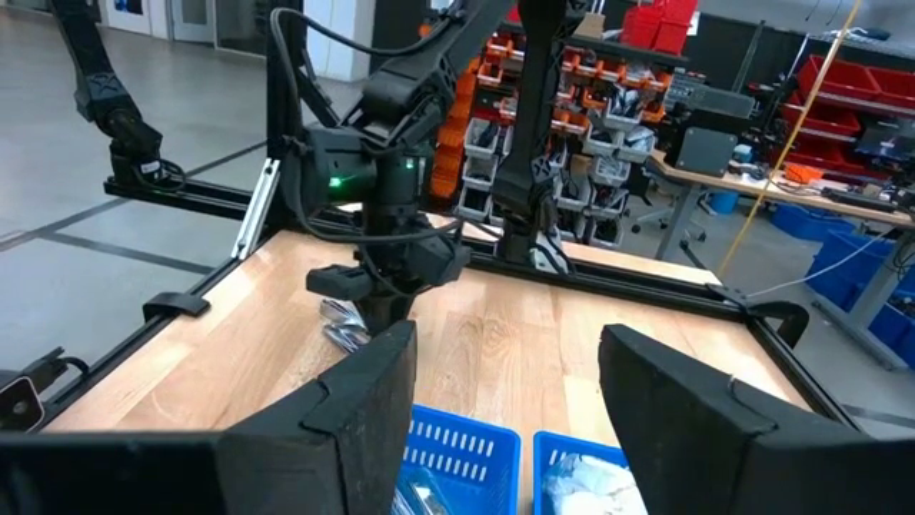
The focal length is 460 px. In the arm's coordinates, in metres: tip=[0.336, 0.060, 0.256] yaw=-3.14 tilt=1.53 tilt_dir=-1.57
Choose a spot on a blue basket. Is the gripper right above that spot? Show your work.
Blue basket: at (468, 451)
Going straight down, the gripper lands: below the picture
Error right in the picture ~ 0.027 m
Error up in the picture ~ 0.179 m
Picture right, in the arm's axes = (cos(yaw), sin(yaw)) = (cos(-3.14), sin(-3.14)) = (-1.000, -0.002)
Picture up, in the arm's axes = (-sin(yaw), cos(yaw)) = (0.002, -1.000)
Move = error right * picture right + error up * picture up = 0.027 * (-1.000, -0.002) + 0.179 * (0.002, -1.000) = (-0.027, -0.179) m
Target = tip + move = (0.336, 0.060) + (-0.027, -0.179) = (0.309, -0.119) m
Distance to move = sqrt((-0.027)**2 + (-0.179)**2) = 0.181 m
Lined up (within 0.02 m)? 0.181 >= 0.02, so no
